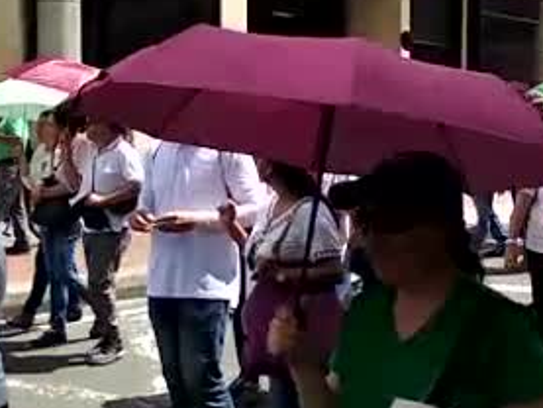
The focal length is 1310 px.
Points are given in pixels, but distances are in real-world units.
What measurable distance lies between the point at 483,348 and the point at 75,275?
23.8 feet

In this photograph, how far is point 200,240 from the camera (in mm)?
5444

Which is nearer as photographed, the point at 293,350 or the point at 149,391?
the point at 293,350

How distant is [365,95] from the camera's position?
2.91 metres

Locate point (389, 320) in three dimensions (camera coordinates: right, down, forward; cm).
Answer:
(23, 23, 256)

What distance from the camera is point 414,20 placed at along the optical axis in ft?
85.4

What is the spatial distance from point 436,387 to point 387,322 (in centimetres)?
19

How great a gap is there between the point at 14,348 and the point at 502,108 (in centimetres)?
644

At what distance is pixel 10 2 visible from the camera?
17.2 m

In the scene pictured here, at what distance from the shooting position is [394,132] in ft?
11.6

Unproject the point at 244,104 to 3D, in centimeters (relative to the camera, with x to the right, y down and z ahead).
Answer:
(-8, -29, 391)

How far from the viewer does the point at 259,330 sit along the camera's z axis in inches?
187

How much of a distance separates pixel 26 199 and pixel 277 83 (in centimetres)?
953

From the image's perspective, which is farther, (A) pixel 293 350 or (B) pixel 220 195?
(B) pixel 220 195

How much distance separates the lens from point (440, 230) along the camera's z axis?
2480mm

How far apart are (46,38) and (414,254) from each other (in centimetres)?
1540

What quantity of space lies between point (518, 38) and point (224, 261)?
81.8 ft

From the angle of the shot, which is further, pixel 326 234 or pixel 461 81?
pixel 326 234

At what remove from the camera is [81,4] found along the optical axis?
18.1 m

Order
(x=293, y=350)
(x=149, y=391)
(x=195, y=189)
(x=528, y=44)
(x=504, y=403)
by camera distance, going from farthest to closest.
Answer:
(x=528, y=44) > (x=149, y=391) > (x=195, y=189) > (x=293, y=350) > (x=504, y=403)

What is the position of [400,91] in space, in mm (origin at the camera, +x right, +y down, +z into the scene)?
(293, -256, 2964)

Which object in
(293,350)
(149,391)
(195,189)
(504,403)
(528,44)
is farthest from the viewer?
(528,44)

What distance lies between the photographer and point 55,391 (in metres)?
7.74
